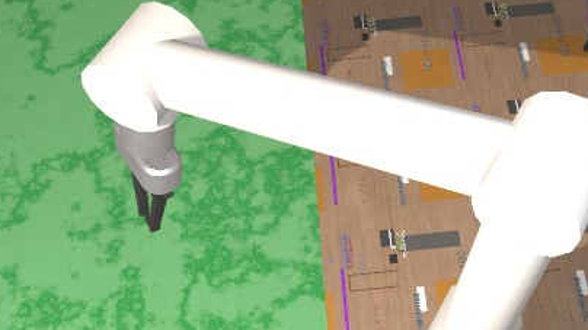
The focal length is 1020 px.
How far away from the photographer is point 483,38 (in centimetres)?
183.3

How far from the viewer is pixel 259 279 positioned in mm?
2370

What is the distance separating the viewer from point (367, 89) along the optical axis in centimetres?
104.2

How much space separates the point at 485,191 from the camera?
91.2 centimetres

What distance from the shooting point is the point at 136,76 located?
46.15 inches

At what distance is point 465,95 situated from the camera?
5.754 ft

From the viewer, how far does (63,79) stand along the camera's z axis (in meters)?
2.844

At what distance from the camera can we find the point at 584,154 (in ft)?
2.945

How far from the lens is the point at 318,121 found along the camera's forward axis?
3.433ft
